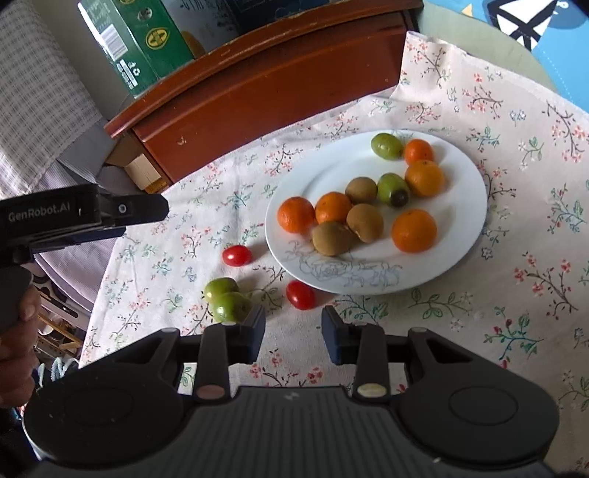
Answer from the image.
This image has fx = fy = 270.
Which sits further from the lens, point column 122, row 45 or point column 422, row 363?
point column 122, row 45
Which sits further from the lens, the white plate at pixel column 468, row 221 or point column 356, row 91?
point column 356, row 91
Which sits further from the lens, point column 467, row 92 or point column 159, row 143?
point column 159, row 143
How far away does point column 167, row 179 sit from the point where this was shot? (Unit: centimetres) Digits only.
43.1
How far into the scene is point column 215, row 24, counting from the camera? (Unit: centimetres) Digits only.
35.7
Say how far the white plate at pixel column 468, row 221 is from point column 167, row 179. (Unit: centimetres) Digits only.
44.2
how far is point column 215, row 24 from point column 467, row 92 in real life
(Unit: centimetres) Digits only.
42.4
